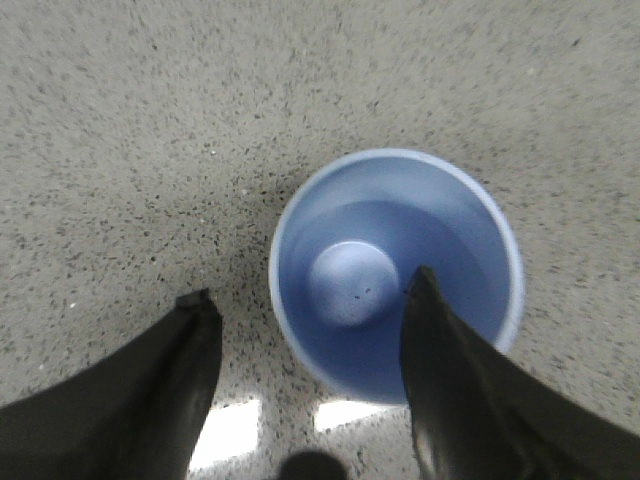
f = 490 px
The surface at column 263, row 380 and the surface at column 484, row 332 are 12 cm apart.
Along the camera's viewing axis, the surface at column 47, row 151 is 26 cm out.
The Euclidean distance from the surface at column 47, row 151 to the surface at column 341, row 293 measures 17 cm.
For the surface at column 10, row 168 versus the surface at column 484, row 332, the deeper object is the surface at column 10, row 168.
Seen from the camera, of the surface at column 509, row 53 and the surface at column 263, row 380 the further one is the surface at column 509, row 53.
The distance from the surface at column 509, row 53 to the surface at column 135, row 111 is 22 cm.
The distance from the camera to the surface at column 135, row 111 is 27 cm.
